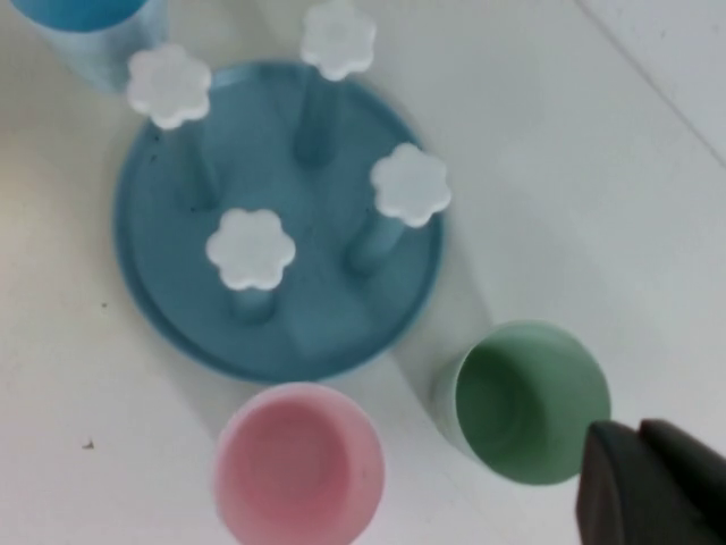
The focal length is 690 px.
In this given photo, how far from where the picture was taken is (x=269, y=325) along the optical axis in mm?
394

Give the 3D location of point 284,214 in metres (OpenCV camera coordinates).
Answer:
(-0.046, -0.044, 0.407)

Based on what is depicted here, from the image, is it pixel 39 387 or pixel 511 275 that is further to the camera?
pixel 511 275

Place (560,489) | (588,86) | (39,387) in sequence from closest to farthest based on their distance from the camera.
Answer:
(39,387)
(560,489)
(588,86)

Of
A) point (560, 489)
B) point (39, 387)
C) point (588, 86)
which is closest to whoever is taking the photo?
point (39, 387)

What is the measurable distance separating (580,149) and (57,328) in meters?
0.33

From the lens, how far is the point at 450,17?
17.46 inches

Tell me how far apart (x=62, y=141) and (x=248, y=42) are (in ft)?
0.41

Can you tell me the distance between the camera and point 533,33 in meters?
0.45

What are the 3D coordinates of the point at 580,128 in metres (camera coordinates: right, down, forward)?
(0.142, -0.103, 0.448)

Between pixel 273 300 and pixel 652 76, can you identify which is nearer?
pixel 273 300

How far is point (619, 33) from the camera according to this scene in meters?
0.46

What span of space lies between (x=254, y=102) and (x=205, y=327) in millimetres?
137

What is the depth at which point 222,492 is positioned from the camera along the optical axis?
0.31 m

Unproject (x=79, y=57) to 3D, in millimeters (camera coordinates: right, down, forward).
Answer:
(-139, -114, 344)

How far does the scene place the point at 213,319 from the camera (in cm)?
38.9

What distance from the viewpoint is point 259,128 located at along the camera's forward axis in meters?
0.41

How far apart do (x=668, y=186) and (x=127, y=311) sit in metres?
0.35

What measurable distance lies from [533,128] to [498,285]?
105 mm

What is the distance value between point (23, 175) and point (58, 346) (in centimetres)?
9.8

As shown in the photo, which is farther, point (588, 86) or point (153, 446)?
point (588, 86)

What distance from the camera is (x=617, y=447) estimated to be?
0.338 feet

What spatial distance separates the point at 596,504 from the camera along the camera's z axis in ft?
0.36
